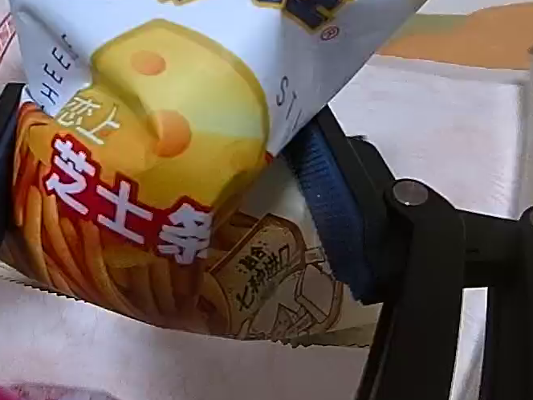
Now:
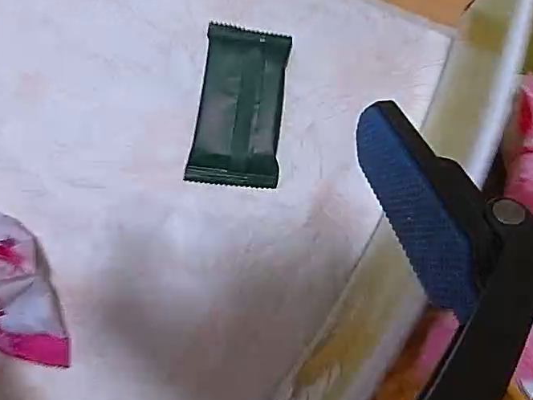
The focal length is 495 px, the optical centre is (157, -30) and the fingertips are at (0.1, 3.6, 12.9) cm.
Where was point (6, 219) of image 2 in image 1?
[96, 396]
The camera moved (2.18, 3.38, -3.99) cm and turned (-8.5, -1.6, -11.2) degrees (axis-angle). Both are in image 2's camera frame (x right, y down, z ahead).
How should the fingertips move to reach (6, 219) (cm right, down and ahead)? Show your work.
Same point in image 1: (96, 396)
Lens distortion: too large to triangulate
Depth by eye: about 25.2 cm
Right of the camera: about -8.8 cm
Down from the camera: about 14.5 cm
From the fingertips = (right, down, depth) - fingertips = (-8.8, 14.5, 25.2) - (0.1, 3.6, 12.9) = (-8.9, 10.9, 12.3) cm
Would closing now pinch that exact spot? no
